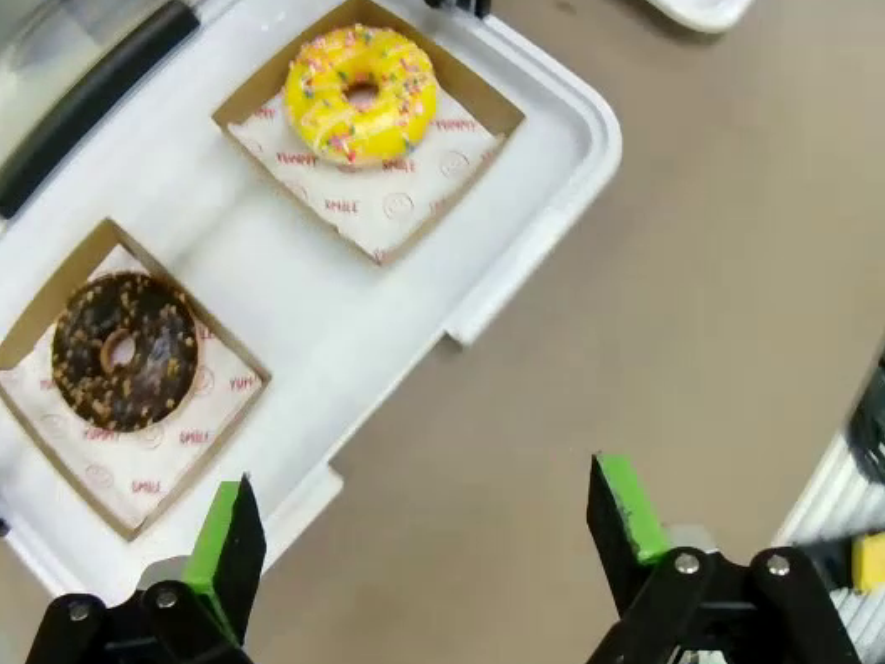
compared to the yellow donut, the cardboard box seen at column 94, row 249 is more to the left in this shot.
The yellow donut is the target; the vertical direction the cardboard box seen at column 94, row 249 needs to travel in the image is up.
